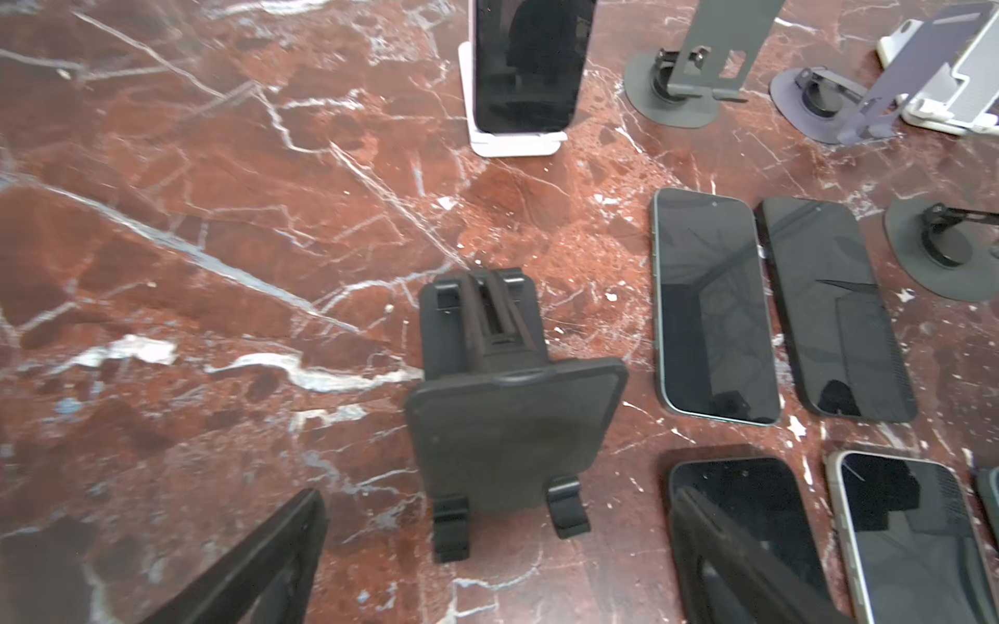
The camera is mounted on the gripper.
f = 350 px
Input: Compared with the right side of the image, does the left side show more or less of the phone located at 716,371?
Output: Less.
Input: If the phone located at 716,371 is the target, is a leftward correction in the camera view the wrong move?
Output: Yes.
